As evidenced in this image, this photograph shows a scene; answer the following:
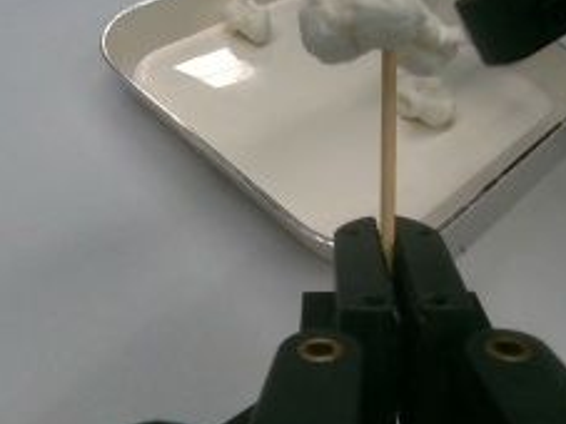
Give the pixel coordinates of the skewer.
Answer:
(385, 96)

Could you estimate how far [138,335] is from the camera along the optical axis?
150 mm

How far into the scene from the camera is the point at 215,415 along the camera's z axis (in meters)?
0.136

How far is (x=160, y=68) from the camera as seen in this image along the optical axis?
0.732ft

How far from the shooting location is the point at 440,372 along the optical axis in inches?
2.83

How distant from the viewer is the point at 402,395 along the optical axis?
0.079 m

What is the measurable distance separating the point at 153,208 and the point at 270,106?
0.207 ft

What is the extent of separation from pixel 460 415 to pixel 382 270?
25mm

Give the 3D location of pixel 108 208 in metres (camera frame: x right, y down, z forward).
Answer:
(-0.055, -0.001, 0.178)

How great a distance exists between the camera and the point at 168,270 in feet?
0.538

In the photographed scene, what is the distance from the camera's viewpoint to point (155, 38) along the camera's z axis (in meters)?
0.227

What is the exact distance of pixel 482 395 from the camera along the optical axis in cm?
6.1

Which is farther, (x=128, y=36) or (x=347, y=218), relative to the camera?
(x=128, y=36)

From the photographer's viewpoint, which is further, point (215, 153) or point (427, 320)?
point (215, 153)

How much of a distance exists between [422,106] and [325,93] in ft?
0.132

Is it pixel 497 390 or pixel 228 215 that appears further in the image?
pixel 228 215

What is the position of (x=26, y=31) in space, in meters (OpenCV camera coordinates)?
(-0.107, -0.076, 0.238)

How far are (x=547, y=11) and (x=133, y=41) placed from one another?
152mm
